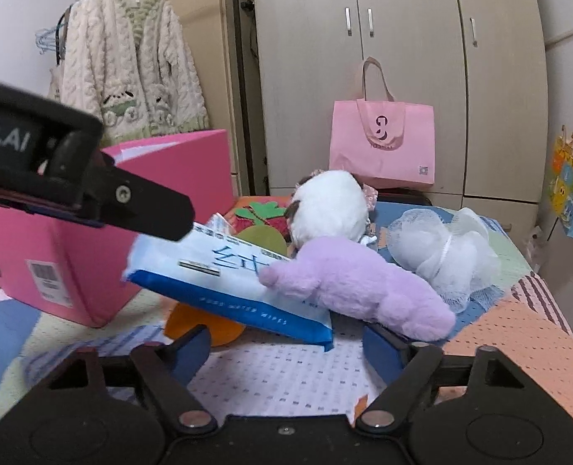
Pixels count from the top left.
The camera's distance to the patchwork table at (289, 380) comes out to 15.6 cm.
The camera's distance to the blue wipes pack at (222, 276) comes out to 16.0 cm.
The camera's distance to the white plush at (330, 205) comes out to 26.5 cm.
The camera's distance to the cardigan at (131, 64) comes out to 81.8 cm.
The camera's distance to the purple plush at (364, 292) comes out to 16.2 cm.
